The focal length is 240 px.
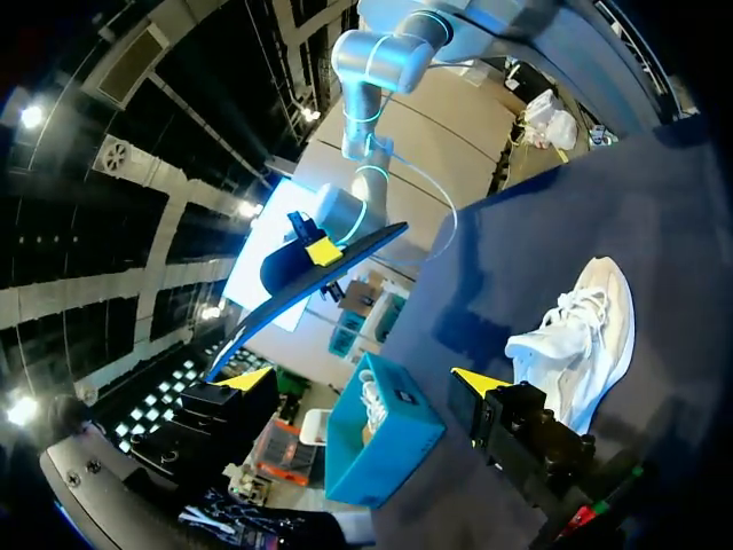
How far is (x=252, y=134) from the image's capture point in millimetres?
4595

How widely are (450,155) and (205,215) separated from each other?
533.8 cm

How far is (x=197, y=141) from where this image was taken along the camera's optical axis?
3325mm

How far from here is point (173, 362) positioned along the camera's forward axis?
17.317ft

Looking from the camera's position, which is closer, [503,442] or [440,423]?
[503,442]

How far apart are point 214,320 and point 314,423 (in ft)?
20.388

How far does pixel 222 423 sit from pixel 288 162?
646.5 centimetres

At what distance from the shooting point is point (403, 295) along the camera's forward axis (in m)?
2.030

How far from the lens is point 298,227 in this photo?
0.977ft

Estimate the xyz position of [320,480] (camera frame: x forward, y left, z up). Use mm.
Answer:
(2309, 573, -2590)

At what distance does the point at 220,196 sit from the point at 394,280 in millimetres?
5001

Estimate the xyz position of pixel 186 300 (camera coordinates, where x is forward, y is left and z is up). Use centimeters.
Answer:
(531.8, 487.9, -54.8)

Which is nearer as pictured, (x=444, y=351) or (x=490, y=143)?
(x=444, y=351)

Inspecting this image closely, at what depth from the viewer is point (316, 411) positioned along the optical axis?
2.077m

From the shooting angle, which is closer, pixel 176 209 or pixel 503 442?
pixel 503 442

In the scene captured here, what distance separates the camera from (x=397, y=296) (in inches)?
79.78

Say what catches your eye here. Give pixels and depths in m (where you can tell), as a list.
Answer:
- shoe (584, 332)
- insole (300, 287): 0.206 m

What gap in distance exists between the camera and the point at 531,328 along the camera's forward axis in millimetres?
339
